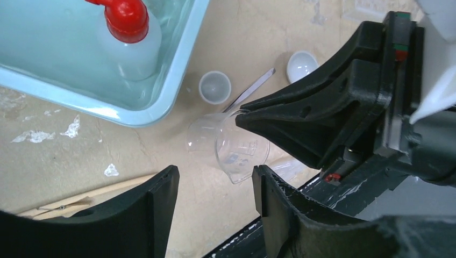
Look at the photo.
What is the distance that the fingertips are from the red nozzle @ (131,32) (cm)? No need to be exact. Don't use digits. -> thirteen centimetres
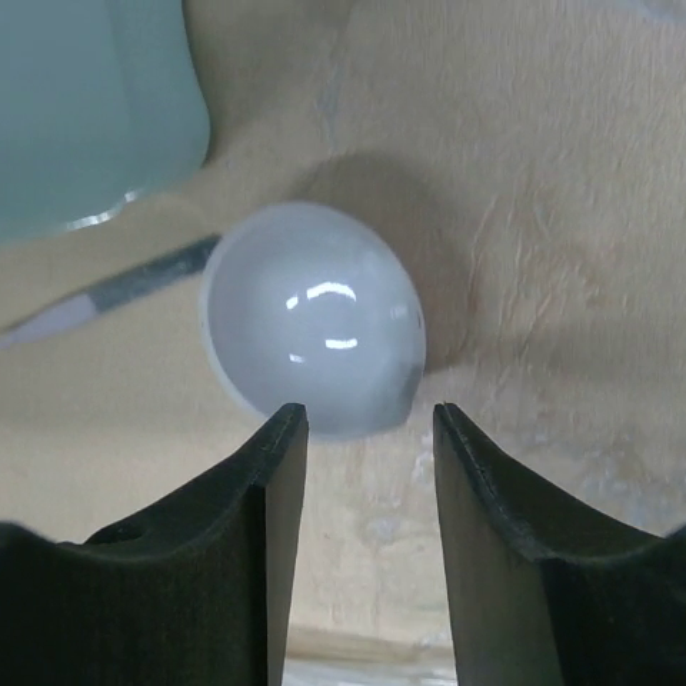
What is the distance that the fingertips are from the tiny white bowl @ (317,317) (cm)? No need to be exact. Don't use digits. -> three centimetres
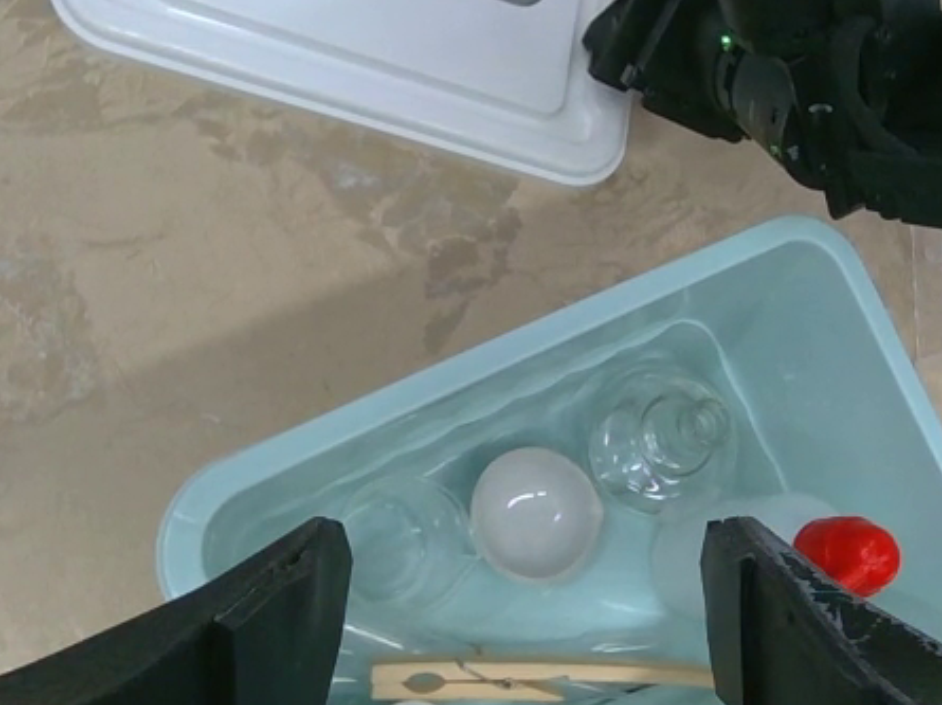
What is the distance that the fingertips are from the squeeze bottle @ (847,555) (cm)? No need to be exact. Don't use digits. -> twenty-four centimetres
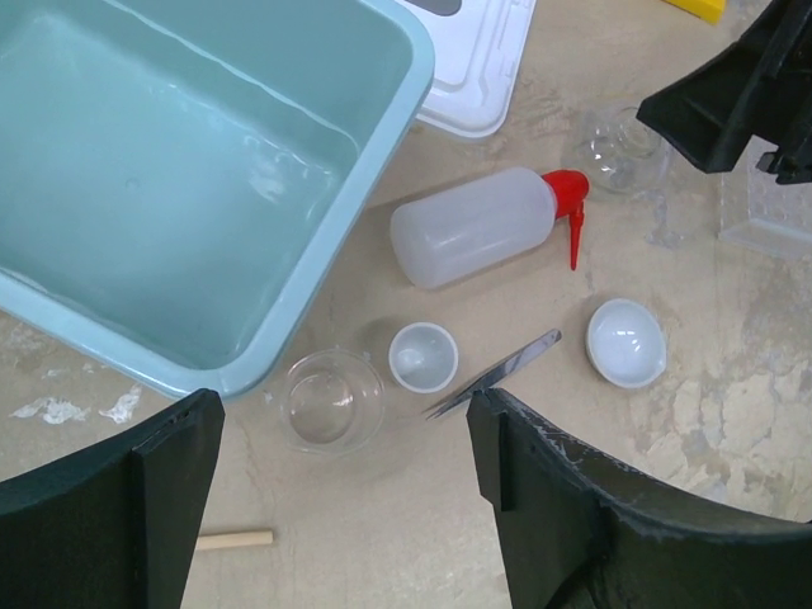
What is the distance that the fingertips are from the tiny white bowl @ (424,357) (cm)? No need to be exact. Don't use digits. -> twenty-one centimetres
